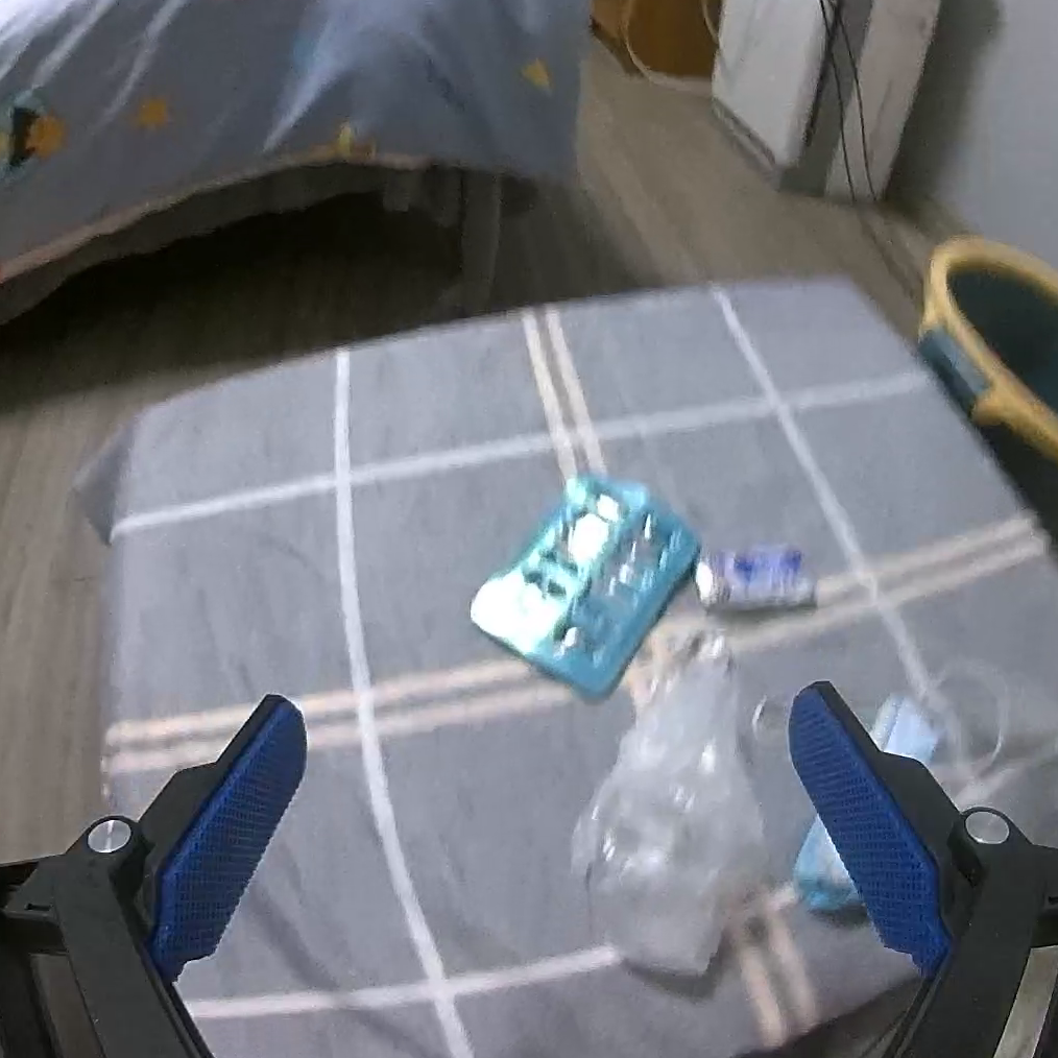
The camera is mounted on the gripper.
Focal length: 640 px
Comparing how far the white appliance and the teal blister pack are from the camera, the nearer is the teal blister pack.
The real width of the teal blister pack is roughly 67 mm.
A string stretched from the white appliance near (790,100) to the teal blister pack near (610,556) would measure 998 mm.
